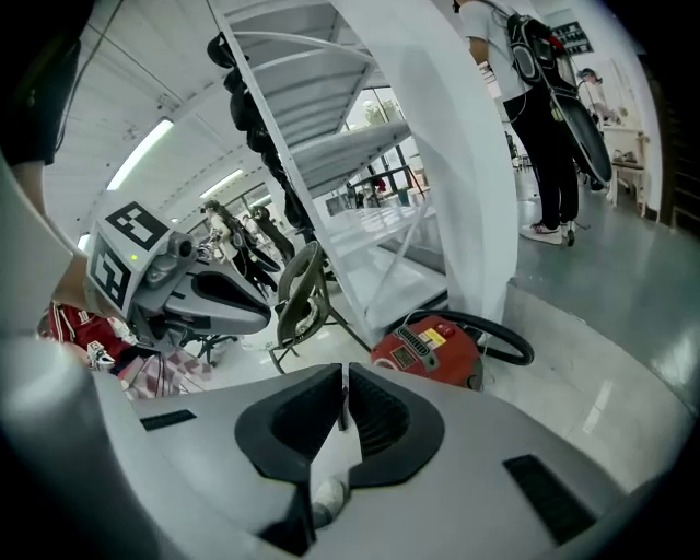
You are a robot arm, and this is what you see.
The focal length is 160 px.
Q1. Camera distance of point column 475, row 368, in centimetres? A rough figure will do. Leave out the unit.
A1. 32

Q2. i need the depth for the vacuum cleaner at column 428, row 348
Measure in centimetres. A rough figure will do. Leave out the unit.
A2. 33

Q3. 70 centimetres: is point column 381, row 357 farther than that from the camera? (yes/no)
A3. no

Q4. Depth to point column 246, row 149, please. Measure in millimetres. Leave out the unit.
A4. 2517

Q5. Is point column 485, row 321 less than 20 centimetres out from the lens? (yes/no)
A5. no

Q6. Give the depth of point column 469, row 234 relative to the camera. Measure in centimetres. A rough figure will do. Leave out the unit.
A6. 48

